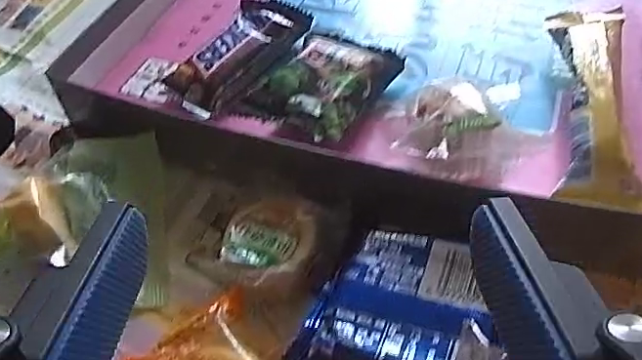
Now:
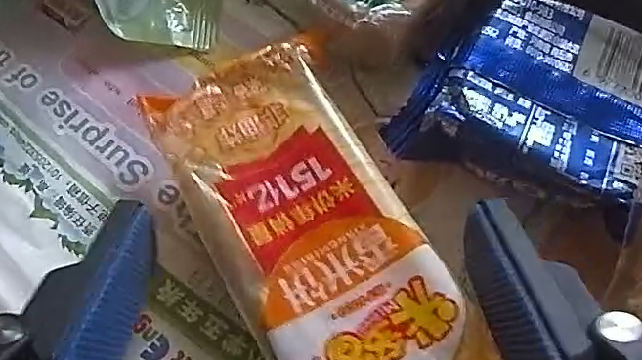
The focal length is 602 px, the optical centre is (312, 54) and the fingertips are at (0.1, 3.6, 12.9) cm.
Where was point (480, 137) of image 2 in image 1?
[349, 354]
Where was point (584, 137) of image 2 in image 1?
[427, 340]
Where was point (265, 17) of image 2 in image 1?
[199, 276]
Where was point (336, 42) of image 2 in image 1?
[247, 294]
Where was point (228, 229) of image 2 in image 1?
out of view
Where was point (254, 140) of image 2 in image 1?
out of view
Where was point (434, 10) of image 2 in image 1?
[314, 259]
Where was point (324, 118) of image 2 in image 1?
out of view
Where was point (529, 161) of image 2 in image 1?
out of view
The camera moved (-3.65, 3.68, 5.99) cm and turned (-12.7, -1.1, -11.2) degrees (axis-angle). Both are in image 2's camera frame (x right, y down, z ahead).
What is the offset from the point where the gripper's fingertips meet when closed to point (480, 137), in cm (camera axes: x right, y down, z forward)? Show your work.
Same point in image 1: (349, 354)
Lens distortion: large, but it mostly cancels out here
Without the rotation = (349, 354) rotated by (12.7, 1.1, 11.2) degrees = (315, 205)
Parallax in x = 315 − 480 = -165 px
Pixels from centre = 315 − 312 = 3 px
Depth = (focal length × move right − pixels from centre × move ahead) / parallax = (602 × (-3.65) − 3 × 5.99) / (-165) = (-2197.3 − 17.97) / (-165) = -2215.27 / (-165) = 13.4 cm
Right of the camera = (x − centre x) × depth / focal length = (480 − 312) × 13.4 / 602 = 3.7 cm
Down from the camera = (y − centre y) × depth / focal length = (137 − 54) × 13.4 / 602 = 1.8 cm
Offset = (right, down, depth) − fingertips = (3.7, 1.8, 13.4) − (0.1, 3.6, 12.9) = (3.6, -1.8, 0.5) cm
Between the fingers? maybe
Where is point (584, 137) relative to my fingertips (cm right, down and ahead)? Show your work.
Same point in image 1: (427, 340)
Lens distortion: too large to triangulate
Depth ≈ 12.4 cm
Right of the camera ≈ 6.1 cm
Down from the camera ≈ 1.8 cm
Offset = (right, down, depth) − fingertips = (6.1, 1.8, 12.4) − (0.1, 3.6, 12.9) = (6.0, -1.8, -0.5) cm
Between the fingers? no
